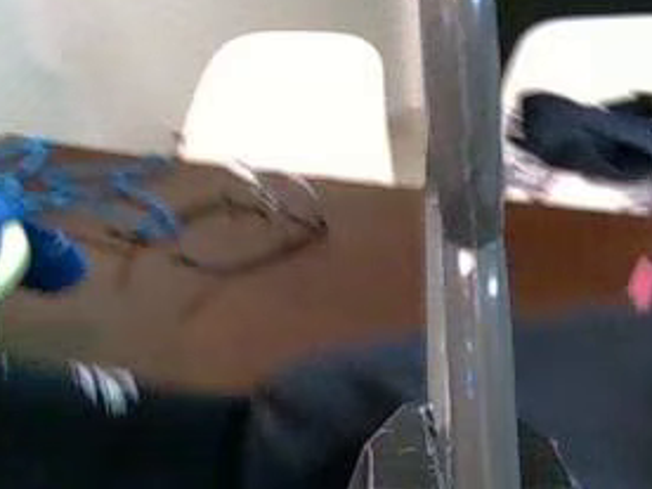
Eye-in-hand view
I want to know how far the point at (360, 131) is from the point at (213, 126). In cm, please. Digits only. 16.9
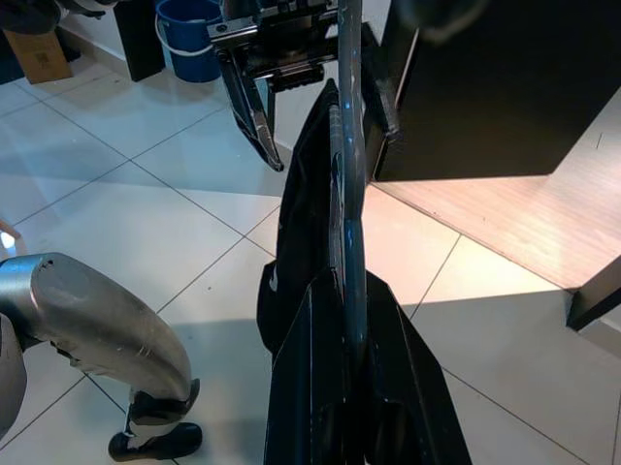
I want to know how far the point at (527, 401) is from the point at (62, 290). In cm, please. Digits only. 99.3
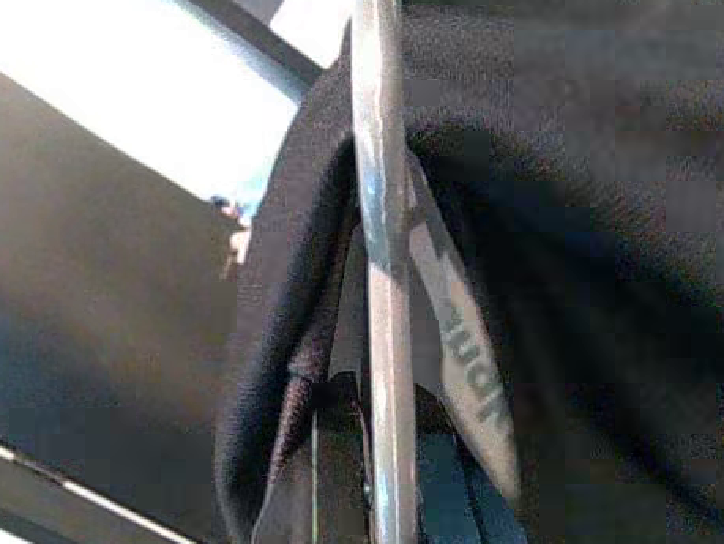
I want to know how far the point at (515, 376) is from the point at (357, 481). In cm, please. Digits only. 6.1
